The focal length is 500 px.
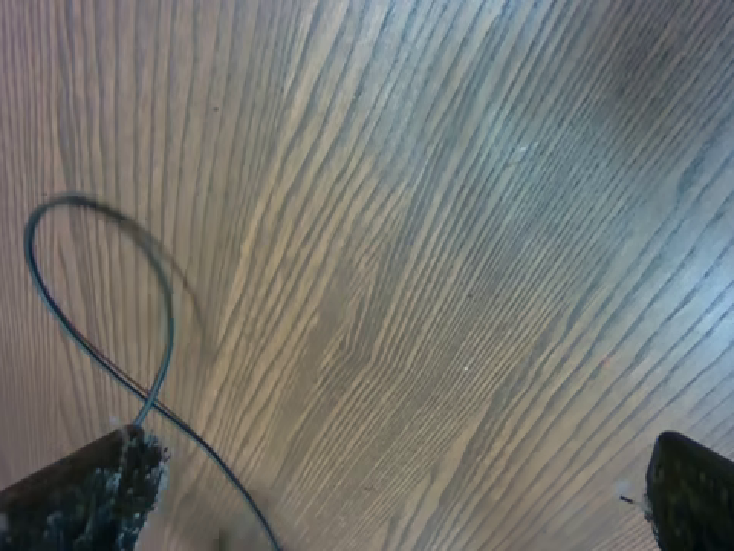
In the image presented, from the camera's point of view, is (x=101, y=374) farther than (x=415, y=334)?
Yes

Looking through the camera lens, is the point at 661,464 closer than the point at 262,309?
Yes

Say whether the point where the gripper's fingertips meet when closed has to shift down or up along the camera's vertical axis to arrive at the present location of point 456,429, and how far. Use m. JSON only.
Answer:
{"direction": "down", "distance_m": 0.059}

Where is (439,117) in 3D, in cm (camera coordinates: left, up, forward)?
(-3.2, 6.8, 21.1)

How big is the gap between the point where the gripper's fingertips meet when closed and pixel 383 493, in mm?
289

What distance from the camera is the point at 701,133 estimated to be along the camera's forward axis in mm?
178

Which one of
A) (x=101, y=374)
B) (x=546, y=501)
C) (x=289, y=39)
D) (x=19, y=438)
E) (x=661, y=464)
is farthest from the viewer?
(x=19, y=438)

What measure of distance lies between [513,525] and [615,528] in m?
0.07

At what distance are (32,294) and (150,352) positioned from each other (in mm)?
98

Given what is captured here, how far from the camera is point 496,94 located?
19.8 centimetres

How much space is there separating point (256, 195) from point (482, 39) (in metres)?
0.14

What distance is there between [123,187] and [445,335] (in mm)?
201

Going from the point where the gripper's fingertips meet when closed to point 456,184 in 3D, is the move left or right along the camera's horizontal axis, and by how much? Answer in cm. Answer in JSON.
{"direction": "right", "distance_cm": 3.3}

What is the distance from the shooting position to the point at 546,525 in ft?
1.03

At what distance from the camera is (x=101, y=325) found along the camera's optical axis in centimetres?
36.7

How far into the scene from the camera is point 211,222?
0.28 metres

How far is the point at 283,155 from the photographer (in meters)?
0.25

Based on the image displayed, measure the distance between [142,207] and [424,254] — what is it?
0.17 meters

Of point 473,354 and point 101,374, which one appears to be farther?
point 101,374

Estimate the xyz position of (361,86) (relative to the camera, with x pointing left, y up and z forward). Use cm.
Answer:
(0.2, 8.2, 21.7)

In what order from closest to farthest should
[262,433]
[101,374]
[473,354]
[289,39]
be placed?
[289,39] → [473,354] → [262,433] → [101,374]

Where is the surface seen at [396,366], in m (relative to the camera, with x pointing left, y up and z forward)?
(-0.018, -0.053, 0.291)

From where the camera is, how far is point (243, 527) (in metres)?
0.45

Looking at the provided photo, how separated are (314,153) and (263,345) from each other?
0.14 m

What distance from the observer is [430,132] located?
216mm

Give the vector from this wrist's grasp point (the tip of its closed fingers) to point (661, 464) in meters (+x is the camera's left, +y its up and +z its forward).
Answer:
(-0.047, -0.001, -0.007)

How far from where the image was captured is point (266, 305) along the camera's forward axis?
301 millimetres
